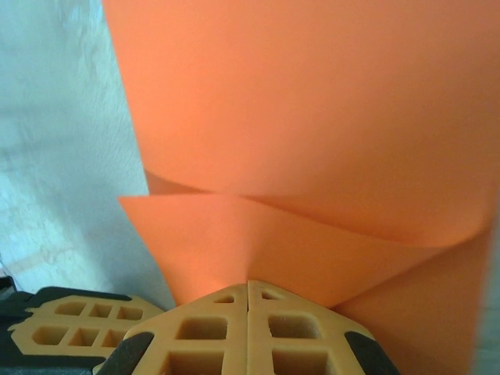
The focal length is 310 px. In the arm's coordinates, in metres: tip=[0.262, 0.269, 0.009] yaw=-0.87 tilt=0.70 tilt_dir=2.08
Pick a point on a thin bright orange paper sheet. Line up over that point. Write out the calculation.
Thin bright orange paper sheet: pixel (318, 138)
Spot straight below the gripper: (251, 295)
Gap right in the image ~ 0.020 m
Gap up in the image ~ 0.051 m
Image right, in the arm's axes = (cos(yaw), sin(yaw)) = (cos(-0.87), sin(-0.87)) = (0.645, -0.764)
Image up, in the arm's axes = (-sin(yaw), cos(yaw)) = (0.764, 0.645)
Move = gap right * image right + gap up * image up = 0.020 * (0.645, -0.764) + 0.051 * (0.764, 0.645) = (0.052, 0.018) m
Goal = tip + move = (0.262, 0.269) + (0.052, 0.018) = (0.314, 0.287) m
Distance to move = sqrt(0.052**2 + 0.018**2) = 0.055 m
Lined up already (within 0.02 m)? 0.055 >= 0.02, so no
